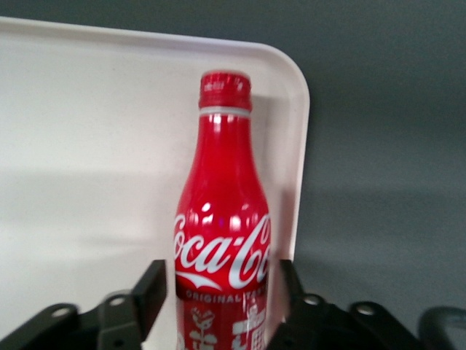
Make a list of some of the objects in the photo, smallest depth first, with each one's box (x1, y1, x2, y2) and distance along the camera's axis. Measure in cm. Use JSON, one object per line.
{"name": "red Coca-Cola bottle", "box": [174, 71, 270, 350], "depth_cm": 12.9}
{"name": "white plastic tray", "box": [0, 18, 309, 350], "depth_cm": 18.1}

